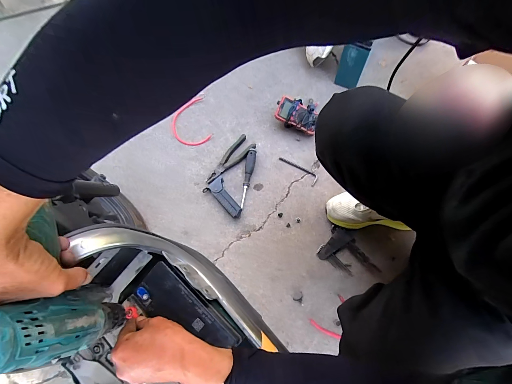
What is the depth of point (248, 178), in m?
0.768
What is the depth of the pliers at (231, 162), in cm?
80.2
